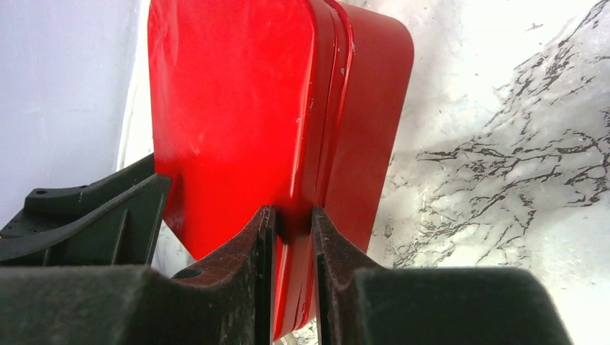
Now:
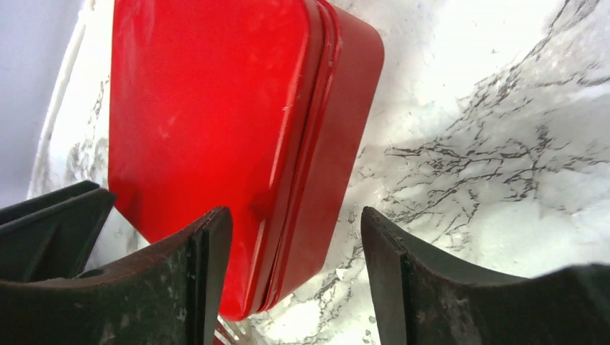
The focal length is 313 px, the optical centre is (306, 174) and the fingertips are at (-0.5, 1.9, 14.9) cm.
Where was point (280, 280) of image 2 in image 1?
[307, 301]
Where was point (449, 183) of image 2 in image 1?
[495, 188]
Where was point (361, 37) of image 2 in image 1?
[381, 35]
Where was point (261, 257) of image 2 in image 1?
[287, 277]
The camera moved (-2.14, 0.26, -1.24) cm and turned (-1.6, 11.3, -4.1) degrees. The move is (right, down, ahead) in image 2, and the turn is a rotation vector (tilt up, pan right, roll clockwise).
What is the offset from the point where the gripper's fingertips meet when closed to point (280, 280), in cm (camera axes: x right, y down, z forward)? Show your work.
Same point in image 1: (307, 301)
Lens distortion: small
With the camera's turn undone = (307, 301) rotated by (1.6, -11.3, 4.1) degrees = (236, 291)
Disparity in x = 236 - 280 = -44 px
Pixels from centre = 236 - 306 = -70 px
Depth = (focal length * move right - pixels from centre * move ahead) / disparity = (313 * (-2.14) - (-70) * (-1.24)) / (-44) = (-669.82 - 86.8) / (-44) = -756.62 / (-44) = 17.2 cm
Right of the camera = (x - centre x) * depth / focal length = (280 - 306) * 17.2 / 313 = -1.4 cm
Down from the camera = (y - centre y) * depth / focal length = (280 - 174) * 17.2 / 313 = 5.8 cm
From the fingertips = (right, down, depth) - fingertips = (-1.4, 5.8, 17.2) - (-0.5, 1.9, 14.9) = (-0.9, 3.9, 2.3) cm
Between the fingers? no
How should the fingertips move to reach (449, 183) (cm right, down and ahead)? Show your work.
Same point in image 1: (495, 188)
Lens distortion: small
With the camera's turn undone = (495, 188) rotated by (1.6, -11.3, 4.1) degrees = (418, 189)
Disparity in x = 418 - 449 = -31 px
Pixels from centre = 418 - 306 = 112 px
Depth = (focal length * move right - pixels from centre * move ahead) / disparity = (313 * (-2.14) - 112 * (-1.24)) / (-31) = (-669.82 - (-138.88)) / (-31) = -530.94 / (-31) = 17.1 cm
Right of the camera = (x - centre x) * depth / focal length = (449 - 306) * 17.1 / 313 = 7.8 cm
Down from the camera = (y - centre y) * depth / focal length = (183 - 174) * 17.1 / 313 = 0.5 cm
From the fingertips = (right, down, depth) - fingertips = (7.8, 0.5, 17.1) - (-0.5, 1.9, 14.9) = (8.3, -1.4, 2.2) cm
Between the fingers? no
